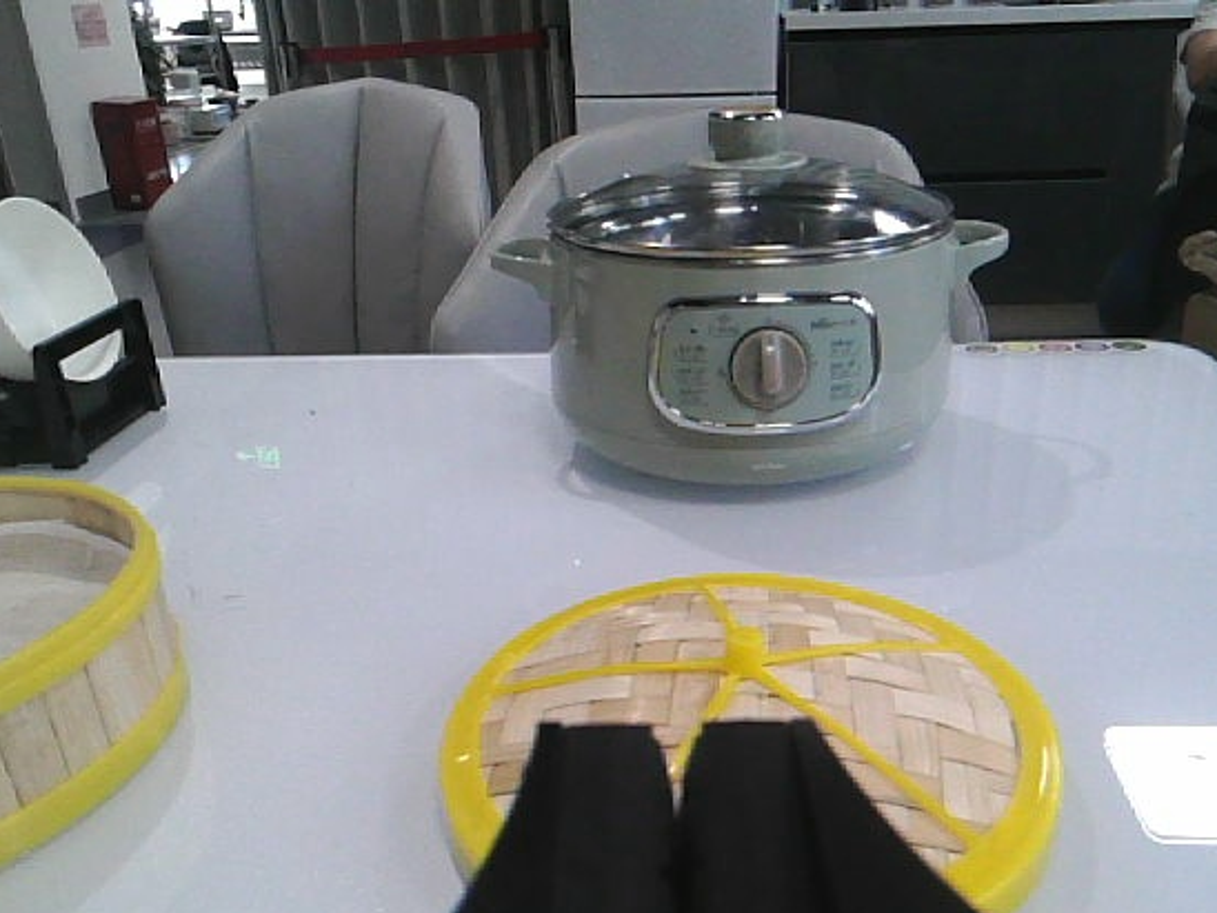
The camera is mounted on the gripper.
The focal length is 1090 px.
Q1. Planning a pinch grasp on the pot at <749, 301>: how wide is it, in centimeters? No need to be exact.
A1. 26

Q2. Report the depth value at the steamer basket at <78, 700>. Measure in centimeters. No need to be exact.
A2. 39

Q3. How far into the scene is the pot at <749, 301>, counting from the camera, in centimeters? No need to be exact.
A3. 55

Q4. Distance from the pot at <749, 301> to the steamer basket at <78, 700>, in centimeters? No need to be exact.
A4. 34

